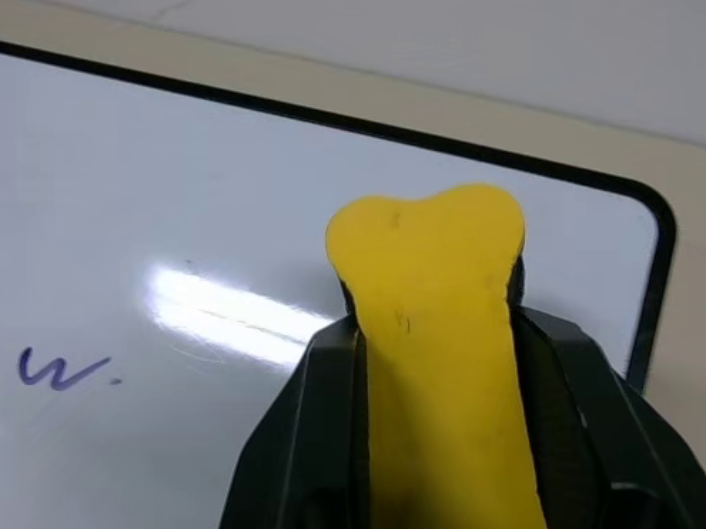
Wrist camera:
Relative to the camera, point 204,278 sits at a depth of 14.4 cm.
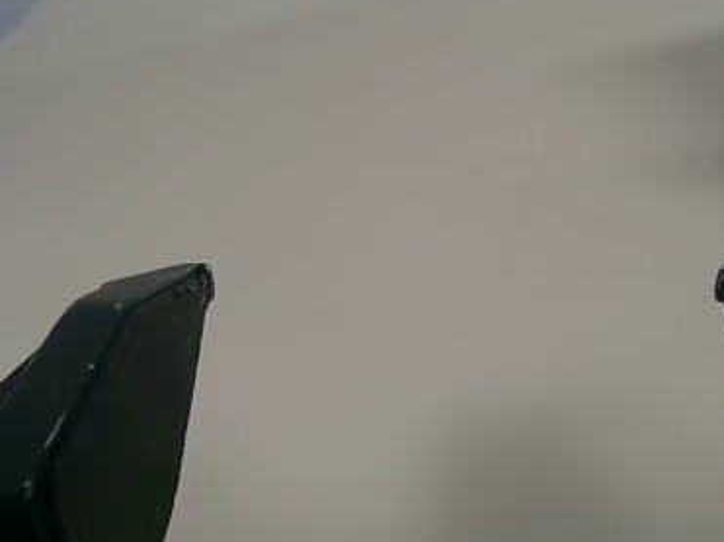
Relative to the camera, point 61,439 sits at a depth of 6.4 cm.
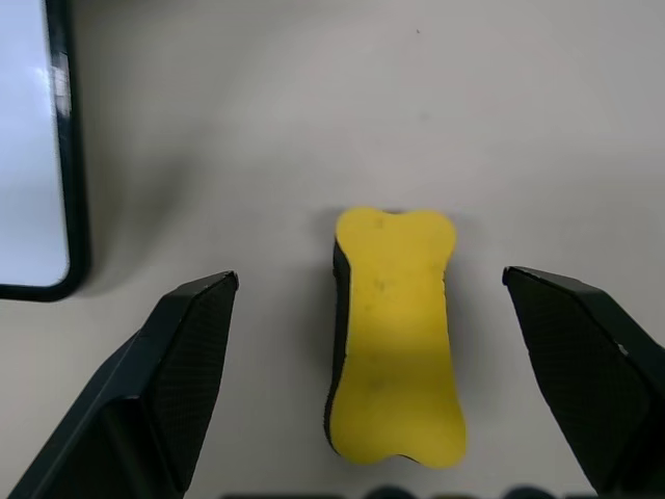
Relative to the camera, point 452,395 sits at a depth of 10.6 cm.
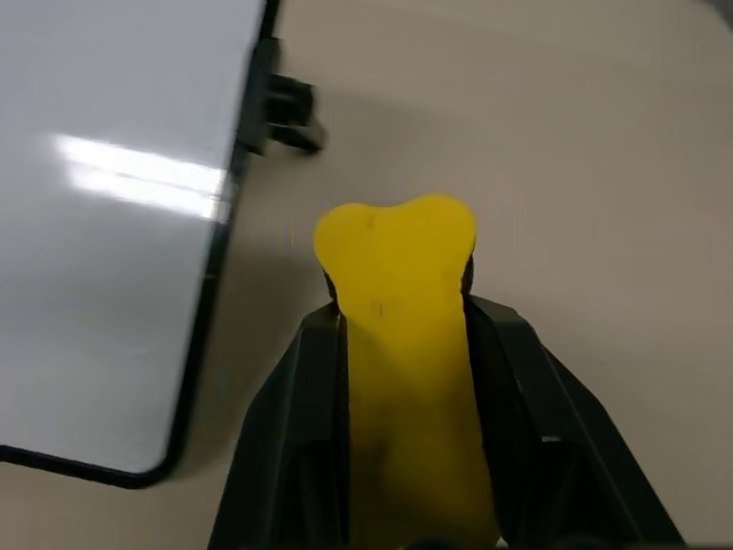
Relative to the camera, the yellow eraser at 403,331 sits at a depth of 8.6 cm.
